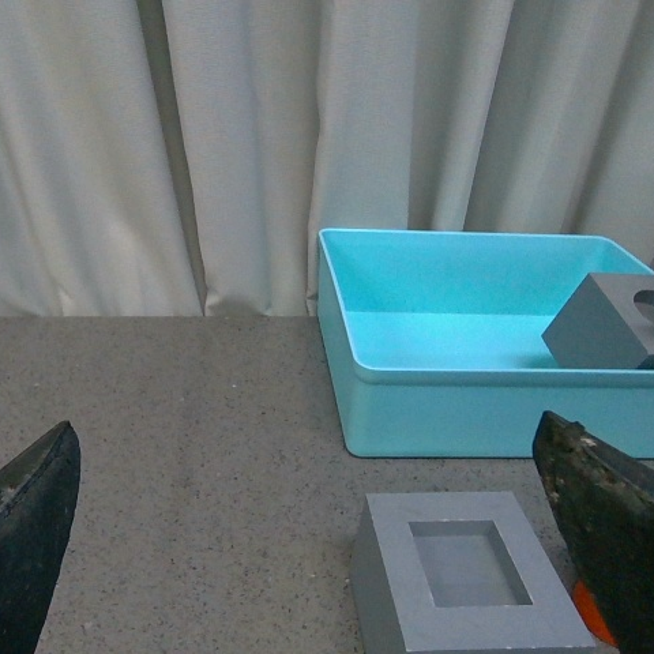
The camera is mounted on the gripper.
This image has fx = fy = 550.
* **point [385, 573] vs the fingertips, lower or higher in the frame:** Lower
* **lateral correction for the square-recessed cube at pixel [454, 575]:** Right
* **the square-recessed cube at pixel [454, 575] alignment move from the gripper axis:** 10.1 centimeters to the right, then 19.2 centimeters down
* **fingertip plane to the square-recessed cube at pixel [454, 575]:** 11.0 centimeters
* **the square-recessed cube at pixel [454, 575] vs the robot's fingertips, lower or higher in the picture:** Lower
